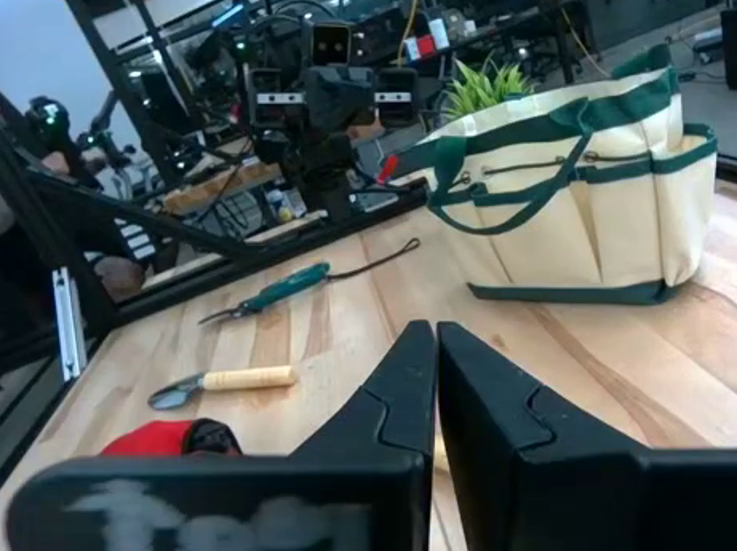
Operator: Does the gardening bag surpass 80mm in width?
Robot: yes
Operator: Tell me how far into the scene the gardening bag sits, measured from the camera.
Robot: 326mm
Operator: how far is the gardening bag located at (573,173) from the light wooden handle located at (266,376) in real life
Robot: 295mm
